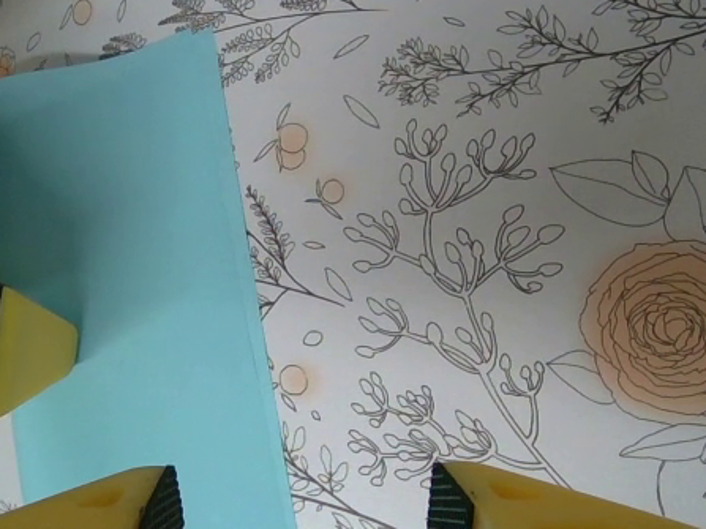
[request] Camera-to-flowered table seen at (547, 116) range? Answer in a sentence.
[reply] It's 15.1 cm away.
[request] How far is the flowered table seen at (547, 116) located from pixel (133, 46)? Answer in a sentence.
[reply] My estimate is 13.4 cm.
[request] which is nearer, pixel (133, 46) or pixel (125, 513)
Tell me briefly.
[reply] Should be pixel (125, 513).
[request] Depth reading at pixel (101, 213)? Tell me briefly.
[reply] 20.4 cm or so.
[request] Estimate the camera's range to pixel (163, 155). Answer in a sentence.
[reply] I'd estimate 19.4 cm.
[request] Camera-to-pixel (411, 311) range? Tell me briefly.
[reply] Depth: 16.4 cm.
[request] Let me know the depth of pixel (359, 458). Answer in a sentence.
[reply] The camera is 16.9 cm from pixel (359, 458).
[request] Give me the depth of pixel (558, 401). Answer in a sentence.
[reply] The camera is 15.0 cm from pixel (558, 401).
